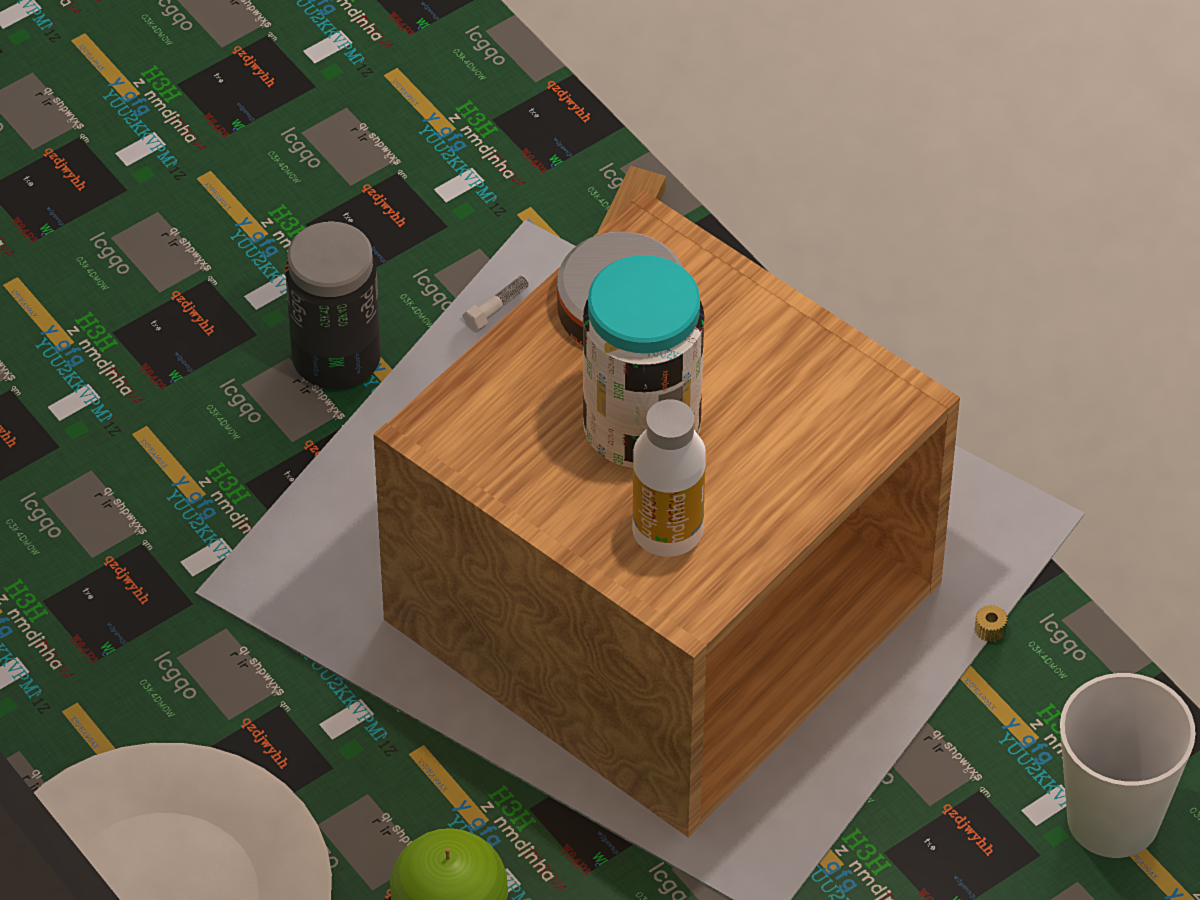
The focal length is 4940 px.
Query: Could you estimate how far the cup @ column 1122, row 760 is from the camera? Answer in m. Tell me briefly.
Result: Depth: 3.29 m.
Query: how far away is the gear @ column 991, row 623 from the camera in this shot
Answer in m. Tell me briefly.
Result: Close to 3.37 m.
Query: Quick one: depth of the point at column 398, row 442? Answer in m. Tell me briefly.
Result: Somewhere near 3.22 m.
